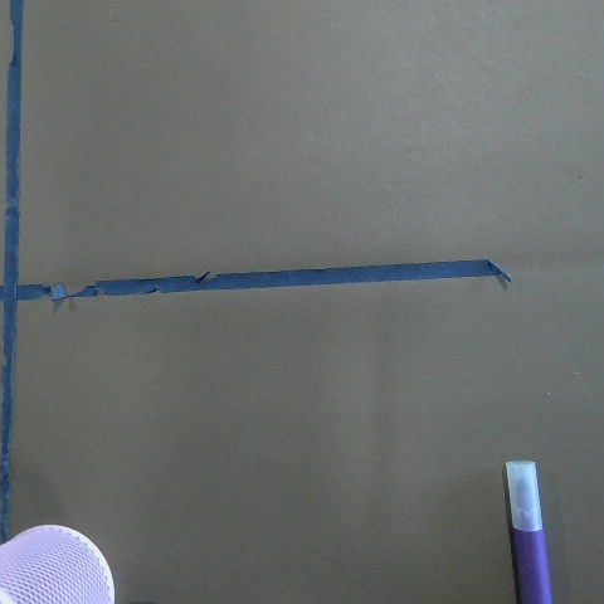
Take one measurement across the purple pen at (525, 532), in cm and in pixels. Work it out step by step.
Physical size ≈ 1.6 cm
Opposite edges: (511, 534), (542, 531)
Size in pixels = √((542 − 511)² + (534 − 531)²) = 31 px
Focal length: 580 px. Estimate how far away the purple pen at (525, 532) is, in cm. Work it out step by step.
Depth = focal length × physical size ÷ size in pixels = 580 × 1.6 ÷ 31 = 29.9 cm
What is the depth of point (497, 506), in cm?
33.3
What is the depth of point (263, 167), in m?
0.376
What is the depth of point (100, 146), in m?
0.391
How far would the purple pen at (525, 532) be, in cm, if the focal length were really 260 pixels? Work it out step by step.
Depth = focal length × physical size ÷ size in pixels = 260 × 1.6 ÷ 31 = 13.4 cm
